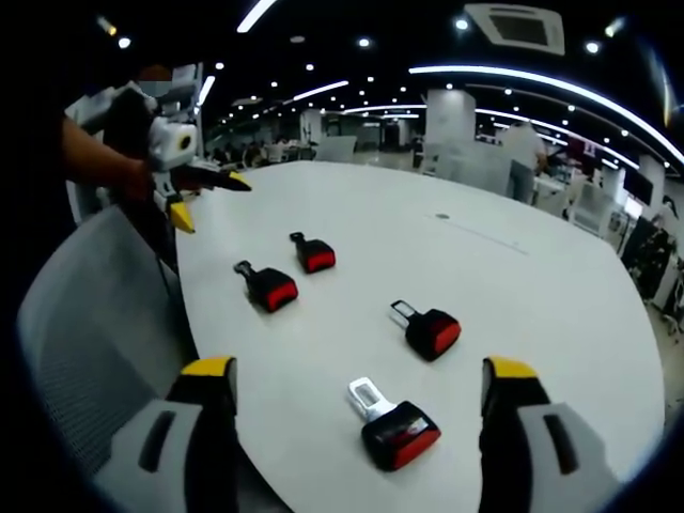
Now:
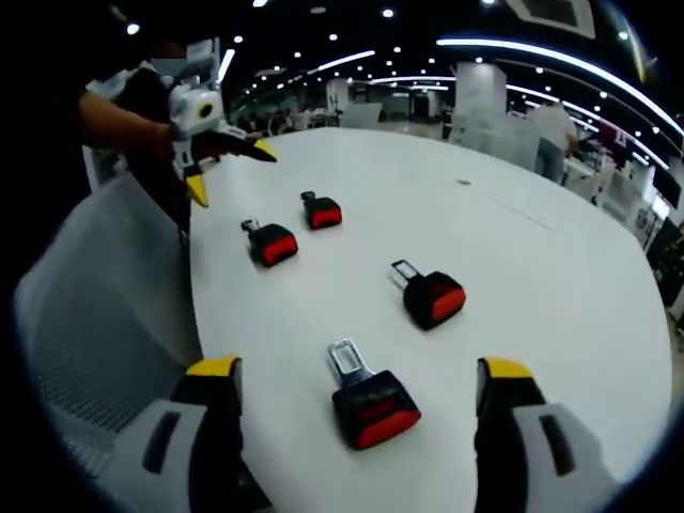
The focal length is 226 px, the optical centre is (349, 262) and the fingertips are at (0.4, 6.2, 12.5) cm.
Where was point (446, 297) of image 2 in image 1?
[445, 332]
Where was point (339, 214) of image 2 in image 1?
[333, 257]
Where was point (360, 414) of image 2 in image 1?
[392, 441]
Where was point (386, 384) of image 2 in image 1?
[408, 412]
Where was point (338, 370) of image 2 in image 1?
[361, 406]
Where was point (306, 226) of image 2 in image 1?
[301, 269]
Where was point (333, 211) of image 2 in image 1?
[327, 254]
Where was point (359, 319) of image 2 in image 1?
[369, 358]
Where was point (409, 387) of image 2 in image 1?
[428, 412]
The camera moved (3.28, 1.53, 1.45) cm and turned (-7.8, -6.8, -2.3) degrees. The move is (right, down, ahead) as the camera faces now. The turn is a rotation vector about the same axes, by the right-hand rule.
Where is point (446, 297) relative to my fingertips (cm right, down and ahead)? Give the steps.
In image 1: (445, 332)
Lens distortion: too large to triangulate
Depth ≈ 18.5 cm
Right of the camera ≈ 8.5 cm
Down from the camera ≈ 3.1 cm
From the fingertips = (right, down, depth) − fingertips = (8.5, 3.1, 18.5) − (0.4, 6.2, 12.5) = (8.1, -3.1, 6.0) cm
Between the fingers? no
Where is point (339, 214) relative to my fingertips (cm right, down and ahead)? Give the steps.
In image 1: (333, 257)
Lens distortion: small
Without the rotation = (333, 257) rotated by (7.8, 6.8, 2.3) degrees = (361, 226)
Parallax in x = 361 − 339 = 22 px
Pixels from centre = 361 − 349 = 12 px
Depth = (focal length × move right − pixels from centre × move ahead) / parallax = (226 × 3.28 − 12 × 1.45) / 22 = (741.28 − 17.4) / 22 = 723.88 / 22 = 32.9 cm
Right of the camera = (x − centre x) × depth / focal length = (339 − 349) × 32.9 / 226 = -1.5 cm
Down from the camera = (y − centre y) × depth / focal length = (214 − 262) × 32.9 / 226 = -7.0 cm
From the fingertips = (right, down, depth) − fingertips = (-1.5, -7.0, 32.9) − (0.4, 6.2, 12.5) = (-1.9, -13.2, 20.4) cm
Between the fingers? no
